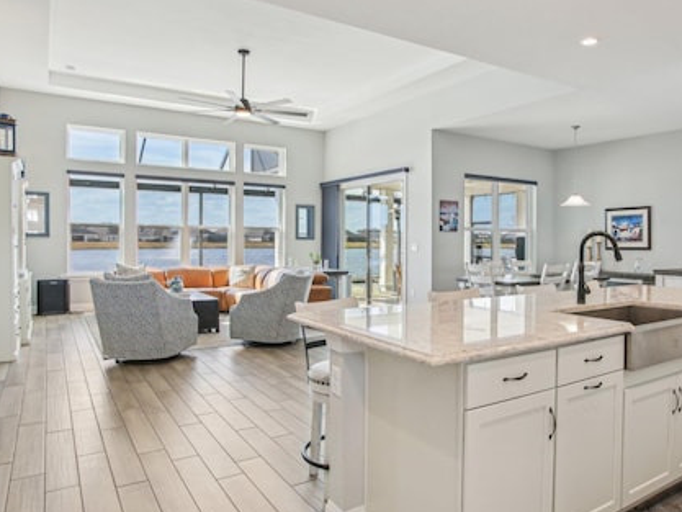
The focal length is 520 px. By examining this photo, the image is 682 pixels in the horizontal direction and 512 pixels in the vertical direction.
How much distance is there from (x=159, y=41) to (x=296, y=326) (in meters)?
3.75

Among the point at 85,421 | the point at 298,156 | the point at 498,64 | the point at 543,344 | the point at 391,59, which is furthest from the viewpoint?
the point at 298,156

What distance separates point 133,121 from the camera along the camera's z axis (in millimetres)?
9132

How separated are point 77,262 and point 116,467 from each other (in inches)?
269

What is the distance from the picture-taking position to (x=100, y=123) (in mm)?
8918

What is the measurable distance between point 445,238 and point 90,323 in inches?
205

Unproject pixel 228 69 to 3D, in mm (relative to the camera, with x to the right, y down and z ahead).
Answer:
(-1523, -2585, 7293)

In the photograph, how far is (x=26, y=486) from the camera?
289 centimetres

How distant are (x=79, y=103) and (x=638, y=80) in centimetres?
818

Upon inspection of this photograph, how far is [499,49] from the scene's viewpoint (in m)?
4.39

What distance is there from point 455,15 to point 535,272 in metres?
6.01

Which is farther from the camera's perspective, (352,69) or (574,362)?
(352,69)

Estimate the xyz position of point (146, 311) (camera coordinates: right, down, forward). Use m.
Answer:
(-1.85, 0.53, 5.28)

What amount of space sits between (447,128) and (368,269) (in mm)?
3200

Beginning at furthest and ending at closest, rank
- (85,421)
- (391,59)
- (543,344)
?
(391,59) → (85,421) → (543,344)

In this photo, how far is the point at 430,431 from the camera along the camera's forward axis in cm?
181

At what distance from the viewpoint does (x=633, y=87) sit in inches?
208

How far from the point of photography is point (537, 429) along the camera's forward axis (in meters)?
1.83

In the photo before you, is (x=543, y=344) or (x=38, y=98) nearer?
(x=543, y=344)

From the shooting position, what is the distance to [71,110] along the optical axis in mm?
8729

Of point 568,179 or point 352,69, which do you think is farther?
point 568,179

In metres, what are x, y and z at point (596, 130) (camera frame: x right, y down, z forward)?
(3.86, -1.90, 7.35)

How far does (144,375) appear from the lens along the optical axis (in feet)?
16.4
